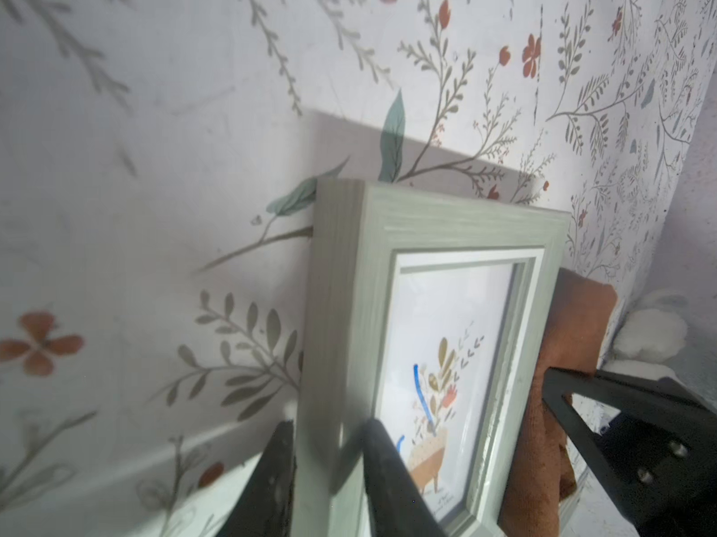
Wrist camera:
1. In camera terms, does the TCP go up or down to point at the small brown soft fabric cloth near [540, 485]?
down
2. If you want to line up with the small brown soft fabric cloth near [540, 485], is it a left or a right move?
right
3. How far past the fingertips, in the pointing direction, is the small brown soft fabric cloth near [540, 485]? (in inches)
1.6 in
